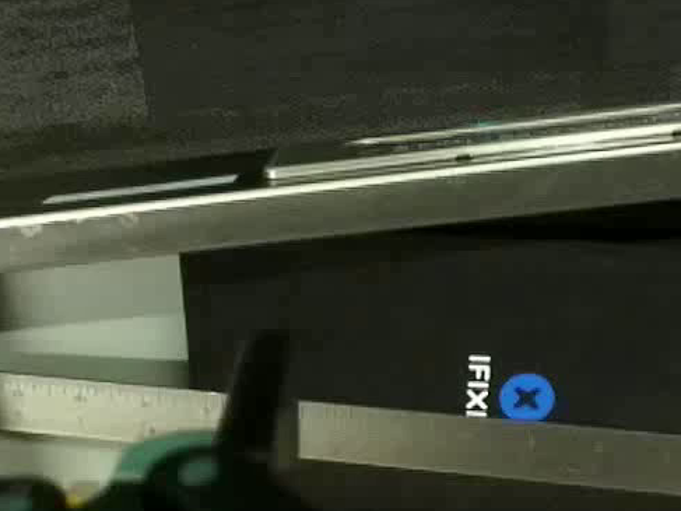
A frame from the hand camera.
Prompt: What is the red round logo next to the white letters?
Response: The round logo is blue, not red.

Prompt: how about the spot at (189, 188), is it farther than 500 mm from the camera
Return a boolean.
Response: false

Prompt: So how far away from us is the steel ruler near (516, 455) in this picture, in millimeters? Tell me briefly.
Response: 394 mm from the camera.

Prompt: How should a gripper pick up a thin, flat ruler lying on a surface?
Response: Lift one edge or slide it to overhang the surface, then grip it across its narrow width near the middle so it stays balanced.

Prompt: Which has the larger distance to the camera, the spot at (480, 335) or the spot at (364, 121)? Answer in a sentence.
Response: That would be the spot at (364, 121).

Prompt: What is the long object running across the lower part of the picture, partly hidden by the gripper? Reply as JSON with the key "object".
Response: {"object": "metal ruler"}

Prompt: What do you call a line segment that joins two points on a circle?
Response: It is called a chord.

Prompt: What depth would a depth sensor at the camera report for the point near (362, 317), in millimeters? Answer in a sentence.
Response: That's 390 mm.

